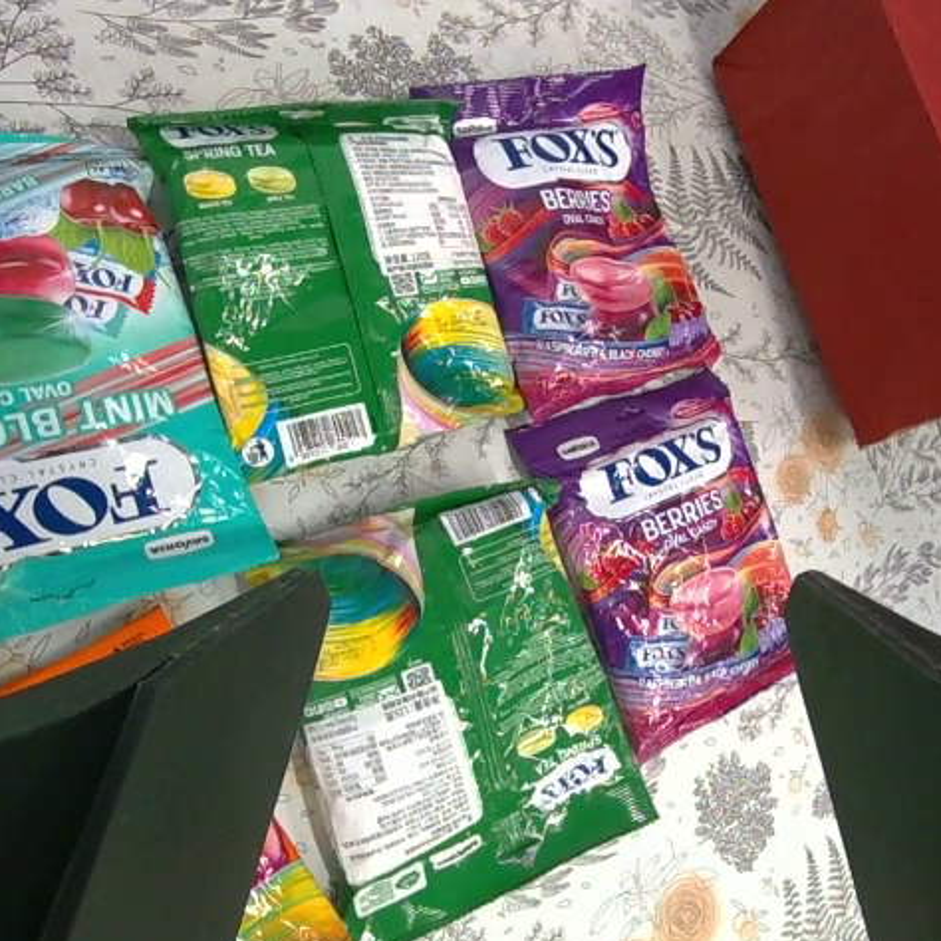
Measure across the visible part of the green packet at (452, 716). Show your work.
True size ≈ 16.6 cm
Endpoints: (388, 514), (508, 891)
Size in pixels = √((508 - 388)² + (891 - 514)²) = 396 px
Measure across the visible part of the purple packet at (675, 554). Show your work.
True size ≈ 17.2 cm
Endpoints: (613, 401), (736, 705)
Size in pixels = √((736 - 613)² + (705 - 401)²) = 328 px
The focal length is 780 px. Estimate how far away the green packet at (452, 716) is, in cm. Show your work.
Distance = focal length · true size / size in pixels = 780 · 16.6 / 396 = 32.7 cm
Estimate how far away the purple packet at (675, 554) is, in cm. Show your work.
Distance = focal length · true size / size in pixels = 780 · 17.2 / 328 = 40.9 cm
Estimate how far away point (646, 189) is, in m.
0.436
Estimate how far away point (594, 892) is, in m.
0.364
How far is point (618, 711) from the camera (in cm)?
37.5
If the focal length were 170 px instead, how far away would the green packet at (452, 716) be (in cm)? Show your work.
Distance = focal length · true size / size in pixels = 170 · 16.6 / 396 = 7.1 cm
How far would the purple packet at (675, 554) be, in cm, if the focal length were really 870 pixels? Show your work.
Distance = focal length · true size / size in pixels = 870 · 17.2 / 328 = 45.6 cm
